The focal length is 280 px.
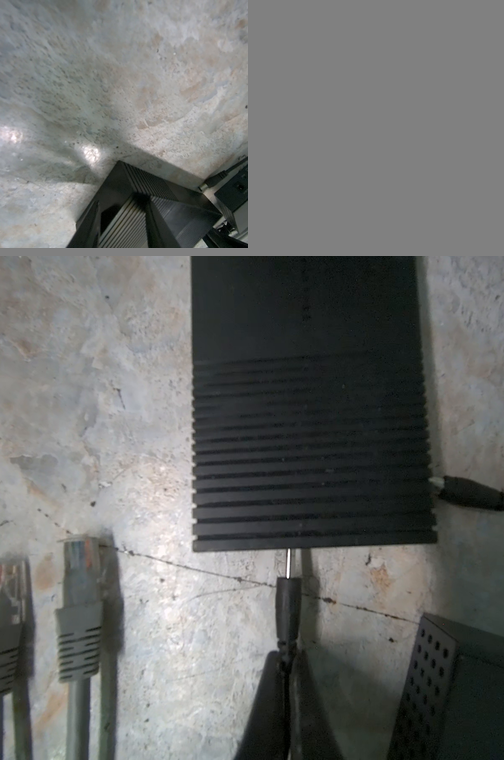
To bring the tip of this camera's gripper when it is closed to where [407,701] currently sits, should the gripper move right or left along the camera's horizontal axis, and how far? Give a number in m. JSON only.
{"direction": "right", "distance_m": 0.040}

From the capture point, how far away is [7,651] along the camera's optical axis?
11.3cm

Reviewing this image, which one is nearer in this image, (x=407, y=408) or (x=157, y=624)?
(x=407, y=408)

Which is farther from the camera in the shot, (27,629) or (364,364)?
(27,629)

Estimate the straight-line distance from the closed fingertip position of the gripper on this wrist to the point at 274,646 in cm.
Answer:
0.8

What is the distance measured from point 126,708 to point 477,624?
0.127m

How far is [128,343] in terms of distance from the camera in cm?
11.7

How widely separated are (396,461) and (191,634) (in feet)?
0.290

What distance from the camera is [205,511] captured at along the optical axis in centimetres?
8.1

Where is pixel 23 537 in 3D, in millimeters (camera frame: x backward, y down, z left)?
(-121, 11, 86)

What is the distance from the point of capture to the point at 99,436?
0.385ft

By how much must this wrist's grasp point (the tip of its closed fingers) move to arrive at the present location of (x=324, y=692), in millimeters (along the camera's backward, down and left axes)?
(-3, 11, -15)

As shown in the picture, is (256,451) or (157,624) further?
(157,624)

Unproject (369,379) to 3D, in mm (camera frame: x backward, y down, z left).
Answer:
(-77, -34, -34)

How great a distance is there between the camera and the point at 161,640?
0.109 meters

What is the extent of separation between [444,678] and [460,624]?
0.087ft

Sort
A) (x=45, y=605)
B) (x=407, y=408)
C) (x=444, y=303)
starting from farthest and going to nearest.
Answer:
(x=45, y=605), (x=444, y=303), (x=407, y=408)

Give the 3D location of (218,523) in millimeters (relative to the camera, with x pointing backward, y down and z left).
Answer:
(-80, 4, 8)

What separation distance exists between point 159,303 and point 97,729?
15.1 cm

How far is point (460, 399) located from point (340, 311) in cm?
5.4

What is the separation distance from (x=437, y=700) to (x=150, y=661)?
0.094 metres

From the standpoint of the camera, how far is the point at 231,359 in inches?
3.31

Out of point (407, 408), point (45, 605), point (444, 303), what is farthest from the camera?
point (45, 605)

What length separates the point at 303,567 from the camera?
0.330 ft

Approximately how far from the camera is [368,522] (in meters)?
0.074

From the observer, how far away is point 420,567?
93 mm

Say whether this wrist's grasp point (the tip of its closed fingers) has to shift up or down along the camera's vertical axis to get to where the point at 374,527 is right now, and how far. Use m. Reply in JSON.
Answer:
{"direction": "up", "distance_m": 0.044}
